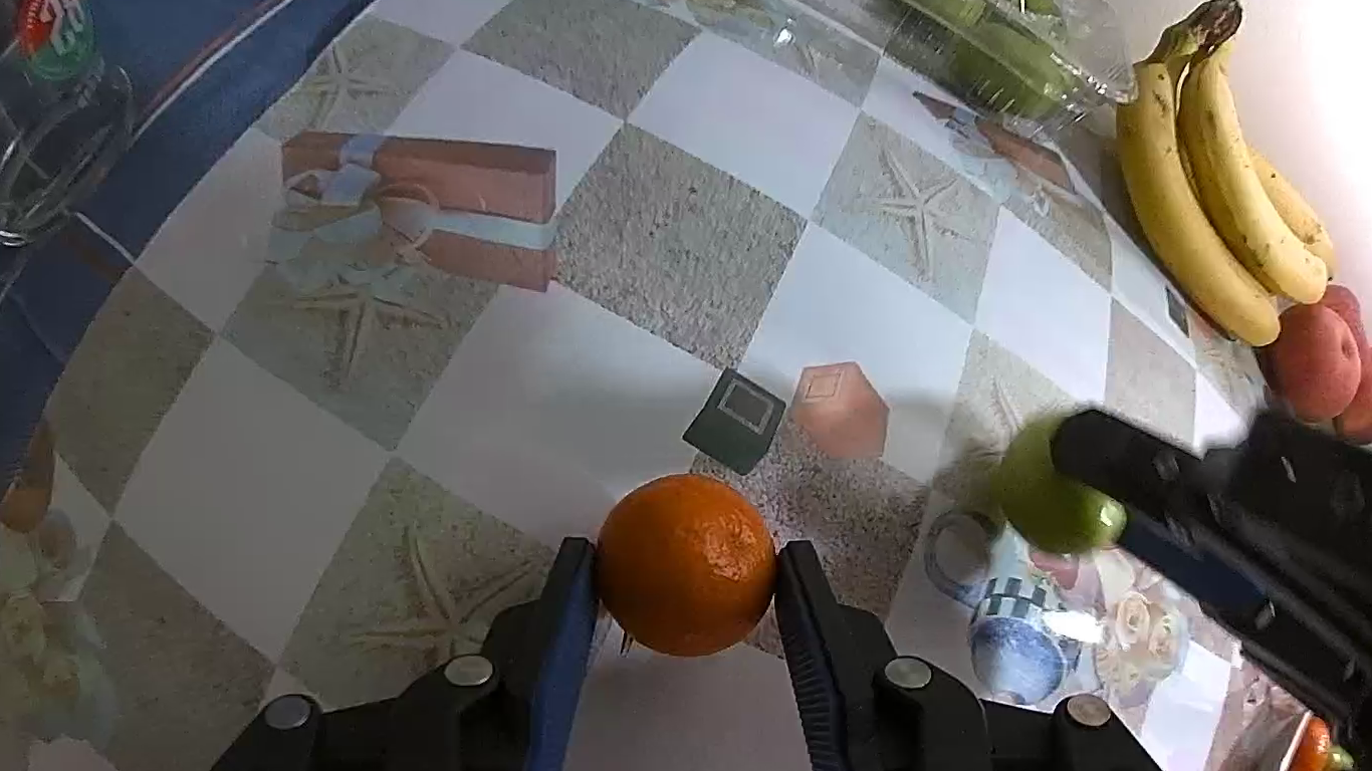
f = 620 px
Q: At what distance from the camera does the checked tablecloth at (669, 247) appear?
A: It's about 177 mm away.
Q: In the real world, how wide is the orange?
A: Probably around 35 mm.
